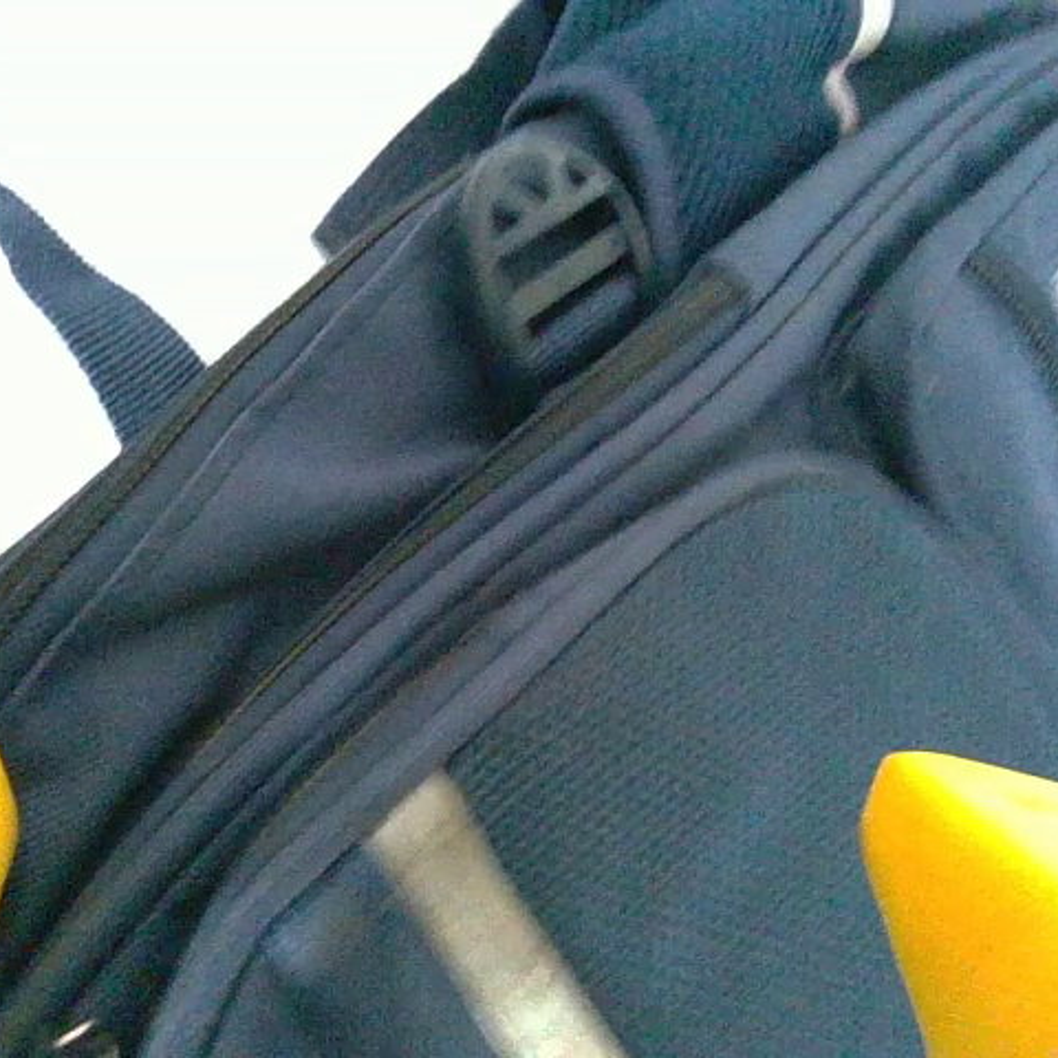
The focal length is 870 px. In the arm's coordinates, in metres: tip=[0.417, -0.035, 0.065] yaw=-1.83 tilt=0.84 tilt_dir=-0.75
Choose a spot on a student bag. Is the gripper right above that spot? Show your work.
Student bag: pixel (741, 664)
Spot straight below the gripper: (437, 793)
Offset right in the picture: about 0.042 m
Offset up in the picture: about 0.015 m
Picture right, in the arm's axes = (cos(yaw), sin(yaw)) = (cos(-1.83), sin(-1.83)) = (-0.256, -0.967)
Picture up, in the arm's axes = (-sin(yaw), cos(yaw)) = (0.967, -0.256)
Move = offset right * picture right + offset up * picture up = 0.042 * (-0.256, -0.967) + 0.015 * (0.967, -0.256) = (0.004, -0.044) m
New position = tip + move = (0.417, -0.035) + (0.004, -0.044) = (0.421, -0.079) m
Length of the move = sqrt(0.004^2 + (-0.044)^2) = 0.044 m
Lined up (within 0.02 m)? 0.044 >= 0.02, so no
